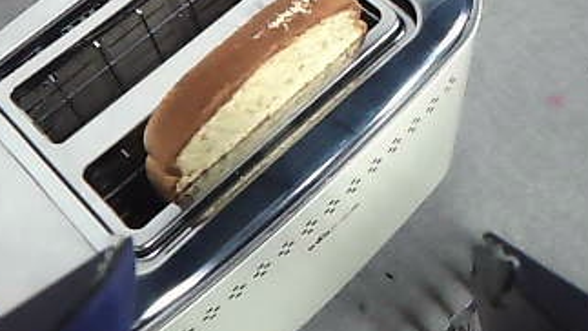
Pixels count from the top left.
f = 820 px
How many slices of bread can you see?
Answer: There is one slice of bread.
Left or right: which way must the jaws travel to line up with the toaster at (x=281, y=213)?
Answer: left
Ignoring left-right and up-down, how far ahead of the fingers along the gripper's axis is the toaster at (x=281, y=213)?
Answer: 173 millimeters
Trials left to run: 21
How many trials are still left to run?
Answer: 21 trials
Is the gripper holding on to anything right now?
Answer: No, nothing visible
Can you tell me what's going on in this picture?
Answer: A slice of bread sits in one slot of a white and silver toaster on a grey surface, with parts of a gripper showing at the lower edges.
